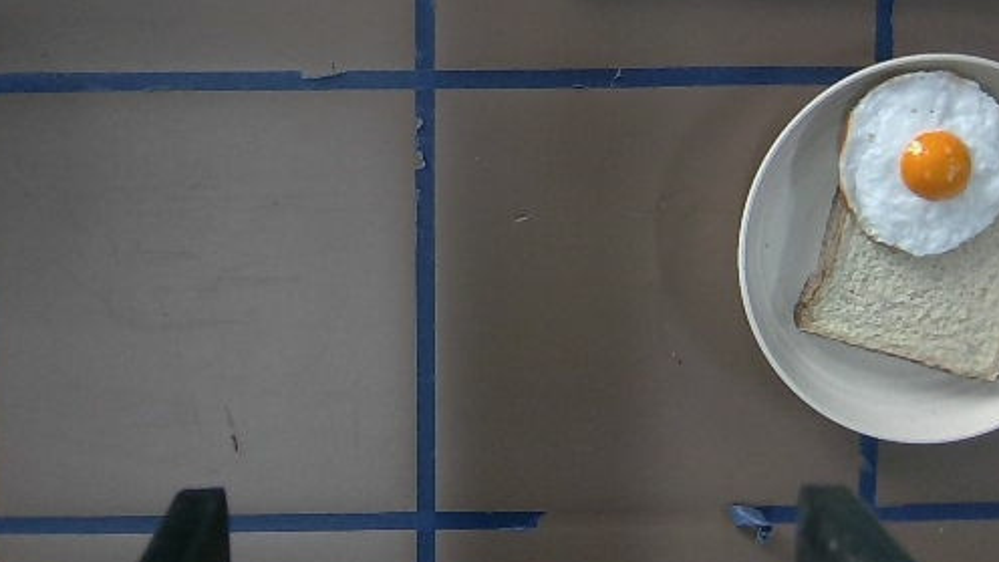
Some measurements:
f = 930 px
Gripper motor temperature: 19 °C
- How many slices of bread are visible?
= There is one slice of bread visible.
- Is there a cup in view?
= No, there is no cup in view.
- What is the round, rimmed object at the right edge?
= A white plate.
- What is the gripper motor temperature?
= The gripper motor temperature is 19 °C.
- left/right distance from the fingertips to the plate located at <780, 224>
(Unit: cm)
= right 16.6
